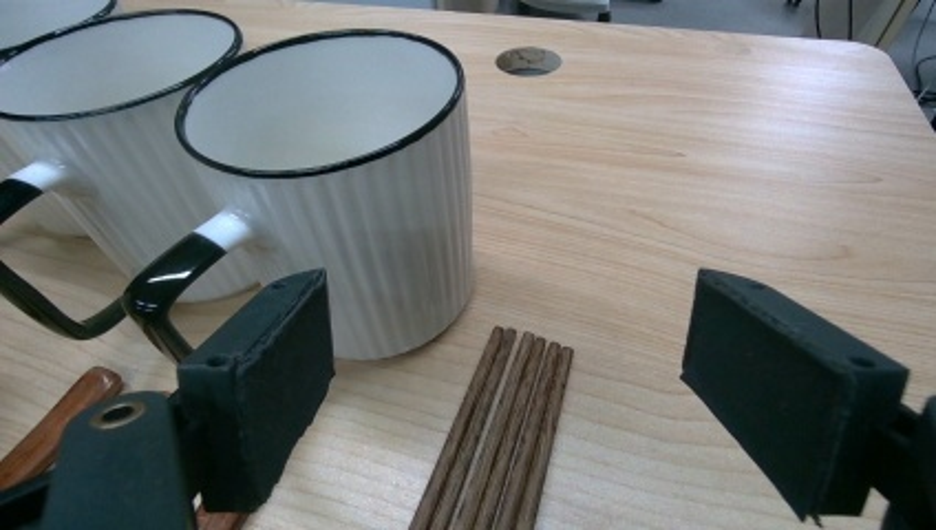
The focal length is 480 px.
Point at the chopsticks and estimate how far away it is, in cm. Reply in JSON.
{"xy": [497, 440], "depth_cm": 16.3}
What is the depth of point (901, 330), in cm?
19.0
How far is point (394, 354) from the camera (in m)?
0.18
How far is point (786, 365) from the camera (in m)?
0.07
